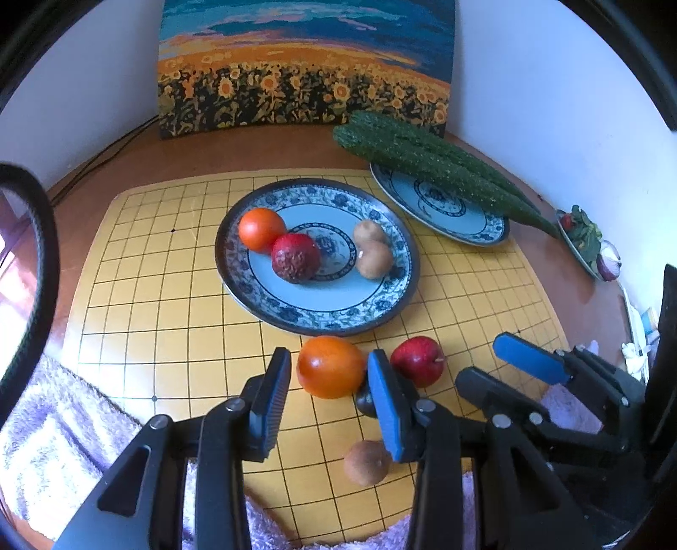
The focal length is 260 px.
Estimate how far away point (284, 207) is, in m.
0.209
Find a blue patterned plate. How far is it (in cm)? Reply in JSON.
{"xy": [393, 291], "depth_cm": 17.4}
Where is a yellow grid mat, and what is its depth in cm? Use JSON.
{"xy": [169, 305], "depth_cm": 15.2}
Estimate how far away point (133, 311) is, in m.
0.143
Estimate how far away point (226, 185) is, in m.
0.224
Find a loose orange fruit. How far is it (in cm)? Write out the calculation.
Position in the image: (330, 366)
Endpoints: (325, 399), (336, 336)
Size in the image = √((336 − 325)² + (399 − 336)²) = 64 px
Actual size ≈ 3.2 cm
Distance = focal length × actual size / size in the image = 260 × 3.2 / 64 = 13.0 cm
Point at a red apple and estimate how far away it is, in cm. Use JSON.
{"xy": [417, 361], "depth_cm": 12.9}
